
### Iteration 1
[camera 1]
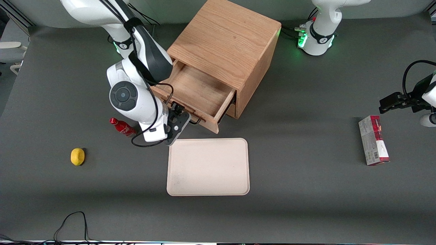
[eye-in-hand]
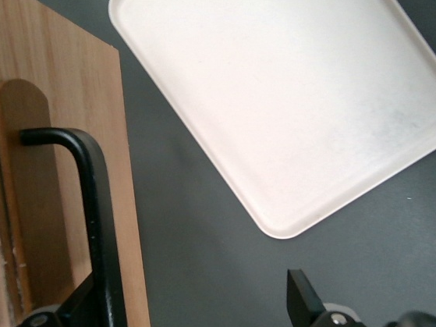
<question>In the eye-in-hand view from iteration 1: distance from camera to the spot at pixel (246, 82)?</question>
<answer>37.3 centimetres.</answer>

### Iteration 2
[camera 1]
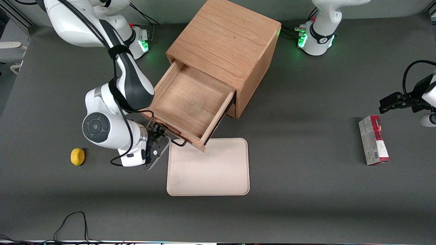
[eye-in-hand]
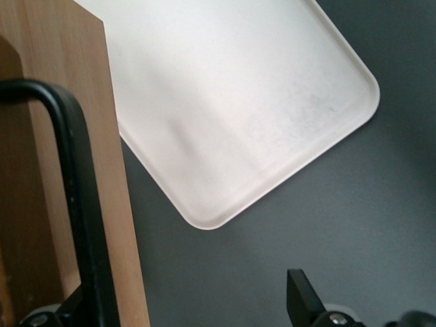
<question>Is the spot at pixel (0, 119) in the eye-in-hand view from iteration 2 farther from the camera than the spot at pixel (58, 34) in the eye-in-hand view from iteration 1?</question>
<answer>No.</answer>
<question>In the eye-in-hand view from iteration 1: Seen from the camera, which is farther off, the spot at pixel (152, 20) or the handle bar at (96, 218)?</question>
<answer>The spot at pixel (152, 20).</answer>
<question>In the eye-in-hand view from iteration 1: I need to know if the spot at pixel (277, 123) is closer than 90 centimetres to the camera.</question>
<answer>Yes.</answer>
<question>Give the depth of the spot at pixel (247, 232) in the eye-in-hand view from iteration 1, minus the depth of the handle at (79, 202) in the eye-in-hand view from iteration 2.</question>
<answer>29.0 centimetres.</answer>
